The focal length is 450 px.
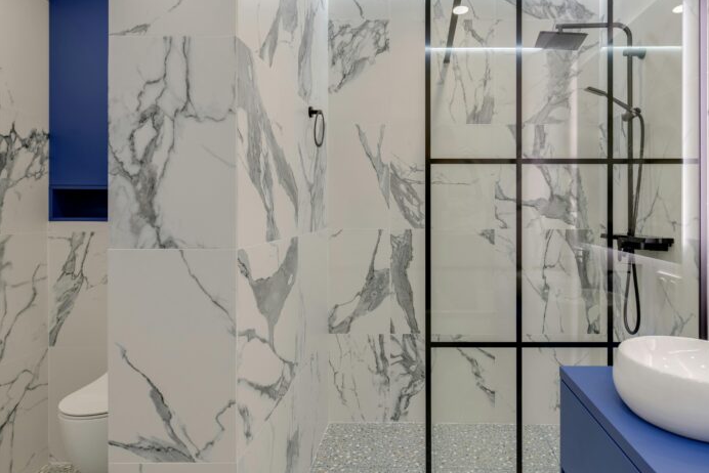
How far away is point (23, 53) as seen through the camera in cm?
236

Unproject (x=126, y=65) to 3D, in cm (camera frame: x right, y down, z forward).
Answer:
(-64, -50, 136)

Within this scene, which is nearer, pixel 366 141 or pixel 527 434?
pixel 527 434

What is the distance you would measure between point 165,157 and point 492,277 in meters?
1.18

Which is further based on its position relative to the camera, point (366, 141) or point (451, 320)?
point (366, 141)

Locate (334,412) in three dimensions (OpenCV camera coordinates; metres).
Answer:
(-0.09, 0.97, 2.57)

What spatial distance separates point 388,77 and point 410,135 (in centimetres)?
35

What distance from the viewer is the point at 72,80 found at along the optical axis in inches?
97.7

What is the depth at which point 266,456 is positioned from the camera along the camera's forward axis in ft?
5.30

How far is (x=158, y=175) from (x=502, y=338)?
1298 mm

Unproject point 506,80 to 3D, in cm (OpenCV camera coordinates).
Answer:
(57, -58, 160)

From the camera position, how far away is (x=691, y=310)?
145cm

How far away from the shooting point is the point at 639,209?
159 centimetres

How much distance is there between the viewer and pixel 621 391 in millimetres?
1121

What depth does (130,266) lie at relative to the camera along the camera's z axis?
4.57 ft

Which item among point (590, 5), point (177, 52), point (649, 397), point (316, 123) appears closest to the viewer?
point (649, 397)

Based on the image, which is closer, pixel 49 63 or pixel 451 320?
pixel 451 320

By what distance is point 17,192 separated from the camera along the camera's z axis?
236 cm

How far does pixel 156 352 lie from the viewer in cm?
140

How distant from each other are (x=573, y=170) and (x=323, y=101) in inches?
54.9

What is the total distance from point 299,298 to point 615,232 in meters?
1.31

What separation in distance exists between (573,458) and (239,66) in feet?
5.15

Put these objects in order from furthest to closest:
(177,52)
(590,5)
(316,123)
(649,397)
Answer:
1. (316,123)
2. (590,5)
3. (177,52)
4. (649,397)
